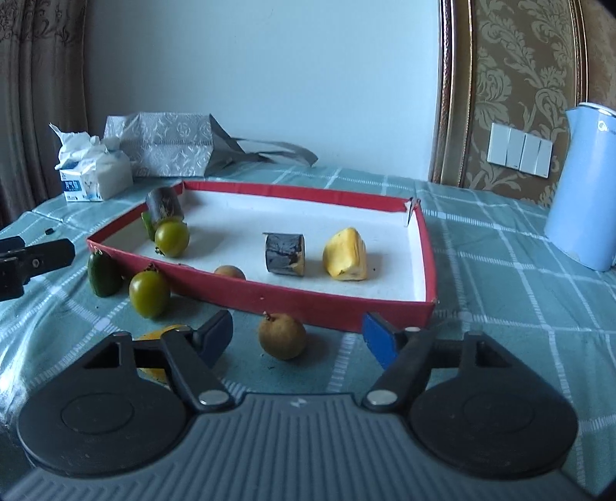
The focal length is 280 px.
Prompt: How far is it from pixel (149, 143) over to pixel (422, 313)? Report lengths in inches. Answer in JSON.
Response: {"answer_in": 22.0}

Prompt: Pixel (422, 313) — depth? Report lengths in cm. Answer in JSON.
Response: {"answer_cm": 16.6}

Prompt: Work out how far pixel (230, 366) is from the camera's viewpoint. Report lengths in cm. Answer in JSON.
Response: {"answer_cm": 16.7}

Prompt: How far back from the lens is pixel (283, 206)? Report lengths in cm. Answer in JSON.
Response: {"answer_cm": 36.3}

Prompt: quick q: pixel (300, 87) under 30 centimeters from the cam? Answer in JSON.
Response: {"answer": false}

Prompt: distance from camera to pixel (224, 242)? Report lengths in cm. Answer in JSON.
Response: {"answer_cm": 29.7}

